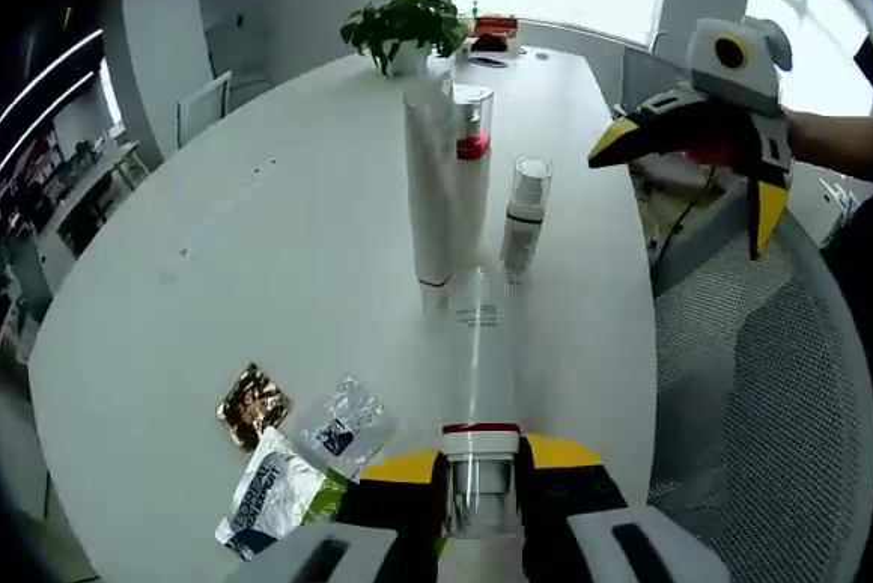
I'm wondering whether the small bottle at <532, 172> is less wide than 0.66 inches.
No
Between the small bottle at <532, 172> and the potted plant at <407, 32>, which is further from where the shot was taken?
The potted plant is further.
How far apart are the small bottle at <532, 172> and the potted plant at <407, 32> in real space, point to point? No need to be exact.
My estimate is 82 centimeters.
